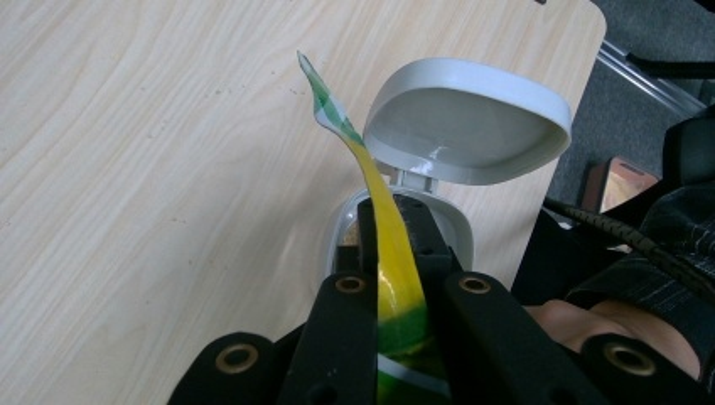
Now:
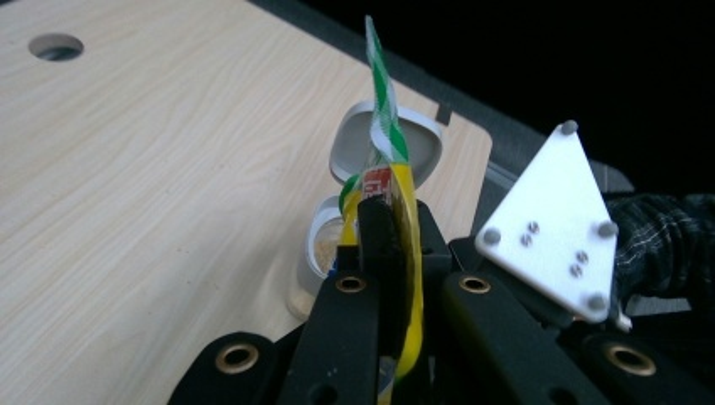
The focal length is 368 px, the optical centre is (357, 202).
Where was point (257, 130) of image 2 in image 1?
[264, 28]
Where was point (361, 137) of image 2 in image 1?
[417, 110]
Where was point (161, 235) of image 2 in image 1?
[148, 199]
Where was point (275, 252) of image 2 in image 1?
[295, 216]
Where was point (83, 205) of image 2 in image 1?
[44, 161]
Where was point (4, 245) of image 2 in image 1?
out of view
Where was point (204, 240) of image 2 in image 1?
[204, 204]
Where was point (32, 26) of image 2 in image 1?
out of view
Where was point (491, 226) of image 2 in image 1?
moved
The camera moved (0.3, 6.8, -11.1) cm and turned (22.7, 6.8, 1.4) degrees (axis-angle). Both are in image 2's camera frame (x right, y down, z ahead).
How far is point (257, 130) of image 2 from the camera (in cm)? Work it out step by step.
Match in image 1: (264, 28)
Lens distortion: small
With the camera's turn undone = (264, 28) rotated by (-22.7, -6.8, -1.4) degrees = (225, 185)
Shift in y = 185 - 130 = 55 px
Pixels from centre = 185 - 202 = -17 px
Depth = (focal length × move down - pixels from centre × move ahead) / shift = (368 × 6.8 - (-17) × (-11.1)) / 55 = (2502.4 - 188.7) / 55 = 2313.7 / 55 = 42.1 cm
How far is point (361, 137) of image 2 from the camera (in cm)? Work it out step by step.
Match in image 1: (417, 110)
Lens distortion: small
With the camera's turn undone = (417, 110) rotated by (-22.7, -6.8, -1.4) degrees = (371, 258)
Shift in y = 258 - 137 = 121 px
Pixels from centre = 258 - 202 = 56 px
Depth = (focal length × move down - pixels from centre × move ahead) / shift = (368 × 6.8 - 56 × (-11.1)) / 121 = (2502.4 - (-621.6)) / 121 = 3124 / 121 = 25.8 cm
